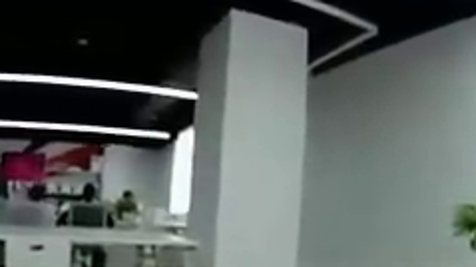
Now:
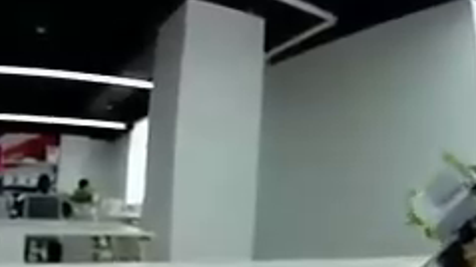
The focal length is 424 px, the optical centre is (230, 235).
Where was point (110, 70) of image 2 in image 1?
[153, 80]
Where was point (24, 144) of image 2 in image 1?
[69, 153]
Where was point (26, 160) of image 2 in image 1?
[71, 169]
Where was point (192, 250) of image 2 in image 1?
[236, 260]
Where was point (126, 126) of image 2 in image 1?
[170, 136]
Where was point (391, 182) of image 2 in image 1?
[435, 193]
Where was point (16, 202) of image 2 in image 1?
[61, 210]
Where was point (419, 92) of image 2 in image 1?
[461, 103]
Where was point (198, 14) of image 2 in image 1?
[241, 25]
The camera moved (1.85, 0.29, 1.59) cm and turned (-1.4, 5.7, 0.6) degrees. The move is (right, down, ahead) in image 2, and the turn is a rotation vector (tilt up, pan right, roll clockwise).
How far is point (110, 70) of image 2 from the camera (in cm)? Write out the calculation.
Same point in image 1: (153, 80)
Lens distortion: too large to triangulate
Depth ≈ 447.7 cm
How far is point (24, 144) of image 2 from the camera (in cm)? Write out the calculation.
Same point in image 1: (69, 153)
Lens distortion: too large to triangulate
Depth ≈ 469.8 cm
